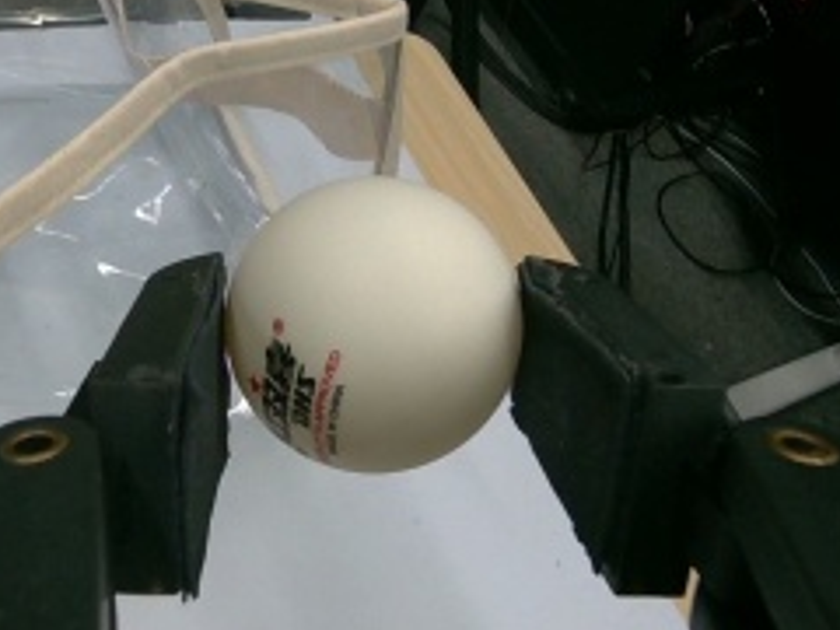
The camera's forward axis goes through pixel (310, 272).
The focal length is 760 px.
- Output the position of the ping-pong ball relative to the camera: x, y, z in mm, axes x right, y down, z forward.
= (6, 5, 84)
